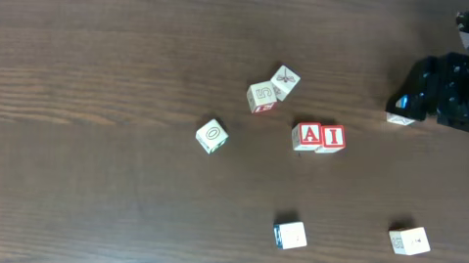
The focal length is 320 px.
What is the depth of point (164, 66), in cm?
45.5
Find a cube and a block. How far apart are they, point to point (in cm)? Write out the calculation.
Cube: at (291, 239), depth ≈ 39.2 cm
Block: at (410, 243), depth ≈ 39.7 cm
Offset across the image ≈ 15.3 cm
Depth offset = 39.7 - 39.2 = 0.5 cm
Straight-line distance = sqrt(offset across the image^2 + depth offset^2) = sqrt(15.3^2 + 0.5^2) = 15.3 cm
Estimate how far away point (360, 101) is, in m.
0.456
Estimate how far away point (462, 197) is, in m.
0.438
